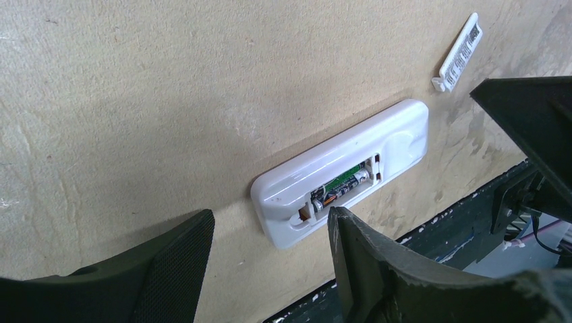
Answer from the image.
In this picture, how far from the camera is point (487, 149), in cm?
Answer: 30.0 centimeters
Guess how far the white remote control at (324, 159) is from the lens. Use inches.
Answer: 6.2 inches
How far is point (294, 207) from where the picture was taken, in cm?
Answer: 15.5 centimeters
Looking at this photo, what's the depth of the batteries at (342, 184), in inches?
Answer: 6.8 inches
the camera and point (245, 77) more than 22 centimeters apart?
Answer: Nope
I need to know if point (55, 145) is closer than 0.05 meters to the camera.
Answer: Nope
